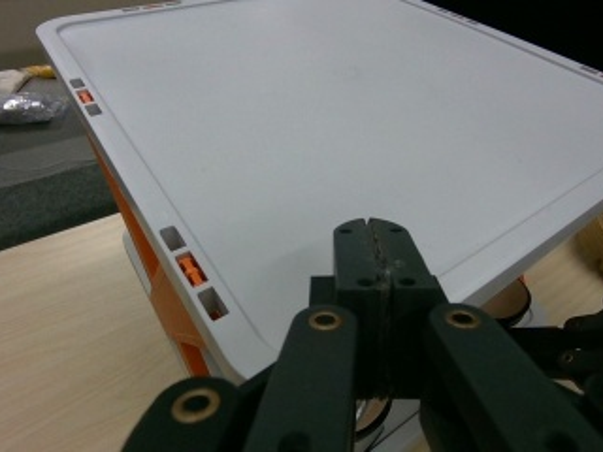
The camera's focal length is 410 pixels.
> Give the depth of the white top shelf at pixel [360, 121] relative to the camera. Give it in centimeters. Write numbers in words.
Seventeen centimetres
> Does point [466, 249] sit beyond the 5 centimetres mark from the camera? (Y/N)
Y
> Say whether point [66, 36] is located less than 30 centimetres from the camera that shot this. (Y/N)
Y
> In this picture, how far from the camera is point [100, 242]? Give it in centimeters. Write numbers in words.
Thirty-five centimetres
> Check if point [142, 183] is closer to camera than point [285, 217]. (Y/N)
N
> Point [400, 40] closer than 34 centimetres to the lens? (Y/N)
Y
